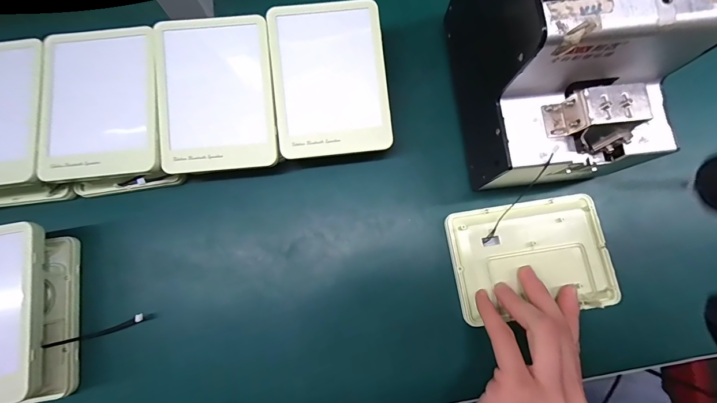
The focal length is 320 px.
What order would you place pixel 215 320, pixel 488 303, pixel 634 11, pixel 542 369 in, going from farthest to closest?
pixel 215 320 → pixel 488 303 → pixel 542 369 → pixel 634 11

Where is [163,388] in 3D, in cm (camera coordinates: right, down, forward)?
(-17.9, 17.1, 29.5)

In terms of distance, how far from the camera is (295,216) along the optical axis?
0.305 m

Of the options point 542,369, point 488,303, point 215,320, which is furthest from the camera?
point 215,320

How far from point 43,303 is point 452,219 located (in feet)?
1.124

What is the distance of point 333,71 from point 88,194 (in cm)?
25.5

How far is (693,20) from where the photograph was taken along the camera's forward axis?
18.0 centimetres

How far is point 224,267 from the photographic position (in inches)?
11.54

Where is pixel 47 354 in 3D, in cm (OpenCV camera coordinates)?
(-24.3, 12.0, 25.2)

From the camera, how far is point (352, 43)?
0.293 m

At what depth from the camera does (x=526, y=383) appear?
21.1cm

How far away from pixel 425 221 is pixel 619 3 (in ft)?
0.644

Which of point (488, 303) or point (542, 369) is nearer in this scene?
point (542, 369)

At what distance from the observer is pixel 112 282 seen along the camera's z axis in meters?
0.290

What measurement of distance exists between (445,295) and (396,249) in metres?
0.060

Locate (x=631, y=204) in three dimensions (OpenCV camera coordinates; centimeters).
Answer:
(25.6, 0.2, 30.3)

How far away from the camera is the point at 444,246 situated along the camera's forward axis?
0.299m

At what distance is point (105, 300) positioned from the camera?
286mm

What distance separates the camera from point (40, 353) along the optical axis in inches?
9.69

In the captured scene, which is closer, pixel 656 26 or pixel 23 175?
pixel 656 26

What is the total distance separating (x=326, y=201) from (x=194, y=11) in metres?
0.235

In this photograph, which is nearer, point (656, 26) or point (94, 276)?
point (656, 26)

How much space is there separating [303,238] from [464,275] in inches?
5.84
